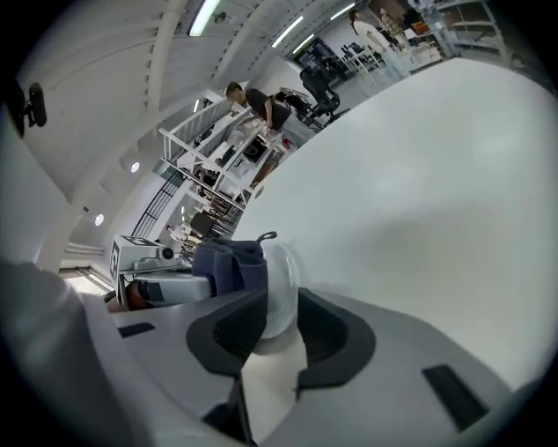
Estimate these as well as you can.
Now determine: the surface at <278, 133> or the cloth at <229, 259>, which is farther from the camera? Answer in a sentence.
That's the surface at <278, 133>.
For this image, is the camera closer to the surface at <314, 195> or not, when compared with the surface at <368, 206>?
no
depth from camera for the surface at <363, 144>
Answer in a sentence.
The depth is 179 mm.
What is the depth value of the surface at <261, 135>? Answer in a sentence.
The camera is 2999 mm from the surface at <261, 135>.
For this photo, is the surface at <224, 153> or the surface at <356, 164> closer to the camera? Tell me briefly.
Closer: the surface at <356, 164>
